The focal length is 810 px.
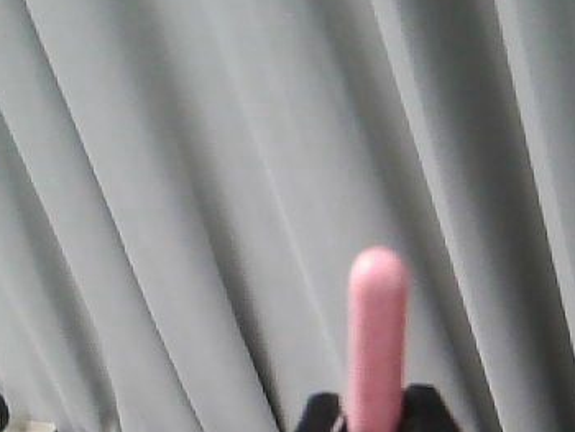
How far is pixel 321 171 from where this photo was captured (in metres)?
0.57

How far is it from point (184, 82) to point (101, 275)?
21.8 cm

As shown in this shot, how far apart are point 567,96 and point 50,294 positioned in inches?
23.10

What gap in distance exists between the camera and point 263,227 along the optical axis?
64.5 centimetres

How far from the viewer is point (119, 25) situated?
2.150 ft

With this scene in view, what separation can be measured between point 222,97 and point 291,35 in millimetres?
99

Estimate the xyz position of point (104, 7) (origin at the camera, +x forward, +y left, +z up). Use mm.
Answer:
(651, 141, 162)

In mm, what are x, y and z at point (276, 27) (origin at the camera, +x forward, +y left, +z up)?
(552, 7, 127)

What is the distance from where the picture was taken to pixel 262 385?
71.4cm

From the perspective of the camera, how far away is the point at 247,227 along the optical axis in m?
0.66

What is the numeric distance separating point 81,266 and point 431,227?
370 millimetres

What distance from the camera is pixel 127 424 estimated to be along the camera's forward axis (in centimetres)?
85.0

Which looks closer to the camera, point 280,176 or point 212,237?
point 280,176

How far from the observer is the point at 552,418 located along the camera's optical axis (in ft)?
1.82

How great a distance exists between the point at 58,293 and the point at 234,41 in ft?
1.33

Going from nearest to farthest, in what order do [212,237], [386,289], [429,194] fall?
[386,289], [429,194], [212,237]

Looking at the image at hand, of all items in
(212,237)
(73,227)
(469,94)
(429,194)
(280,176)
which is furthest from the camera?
(73,227)

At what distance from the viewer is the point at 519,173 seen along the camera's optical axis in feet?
1.73

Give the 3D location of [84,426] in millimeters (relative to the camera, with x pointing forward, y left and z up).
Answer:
(899, 217, -227)

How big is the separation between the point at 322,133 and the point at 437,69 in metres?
0.10

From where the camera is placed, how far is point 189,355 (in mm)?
733

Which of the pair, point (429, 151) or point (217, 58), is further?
point (217, 58)

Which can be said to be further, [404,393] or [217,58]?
[217,58]
